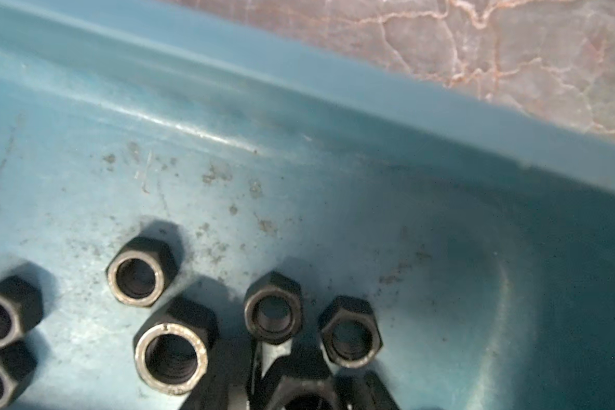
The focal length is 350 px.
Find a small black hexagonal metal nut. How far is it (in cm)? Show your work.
Pixel: (274, 305)
Edges: (244, 307), (302, 307)
Span in pixels = 302 - 244 = 58 px
True span ≈ 1.7 cm
Distance from the camera = focal length * true span / span in pixels = 350 * 1.7 / 58 = 10.3 cm
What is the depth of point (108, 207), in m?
0.11
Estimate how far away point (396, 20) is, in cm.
10.1
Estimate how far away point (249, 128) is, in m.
0.11
